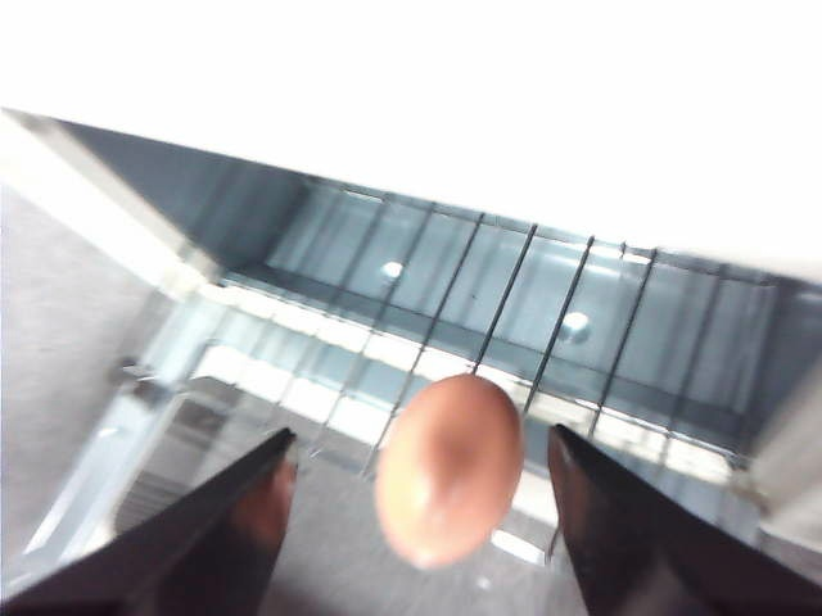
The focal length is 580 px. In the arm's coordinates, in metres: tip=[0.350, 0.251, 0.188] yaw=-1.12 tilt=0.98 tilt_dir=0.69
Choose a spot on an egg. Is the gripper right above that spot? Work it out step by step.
Egg: pixel (448, 467)
Spot straight below the gripper: (478, 498)
Offset right in the image ~ -0.007 m
Offset up in the image ~ 0.007 m
Image right, in the arm's axes = (cos(yaw), sin(yaw)) = (cos(-1.12), sin(-1.12)) = (0.436, -0.900)
Image up, in the arm's axes = (-sin(yaw), cos(yaw)) = (0.900, 0.436)
Move = offset right * image right + offset up * image up = -0.007 * (0.436, -0.900) + 0.007 * (0.900, 0.436) = (0.003, 0.009) m
Goal = tip + move = (0.350, 0.251) + (0.003, 0.009) = (0.353, 0.260) m
Length of the move = sqrt(0.003**2 + 0.009**2) = 0.009 m
Lined up (within 0.02 m)? 0.009 < 0.02, so yes
